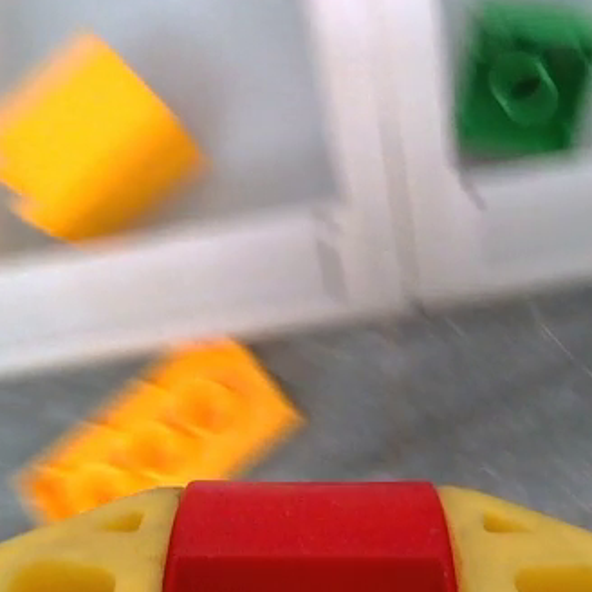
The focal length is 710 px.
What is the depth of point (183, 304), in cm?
15.2
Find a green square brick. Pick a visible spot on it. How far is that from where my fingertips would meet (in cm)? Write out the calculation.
Where the fingertips would meet: pixel (320, 524), depth ≈ 9.3 cm
Green square brick: pixel (533, 56), depth ≈ 16.8 cm
Forward = object depth - fingertip depth = 16.8 - 9.3 = 7.5 cm
Right of the fingertips ≈ 5.1 cm
Down from the fingertips ≈ -8.3 cm
Total distance = √(forward² + right² + down²) = √(7.5² + 5.1² + (-8.3)²) = 12.3 cm
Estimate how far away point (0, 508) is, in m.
0.186
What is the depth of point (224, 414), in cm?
17.2
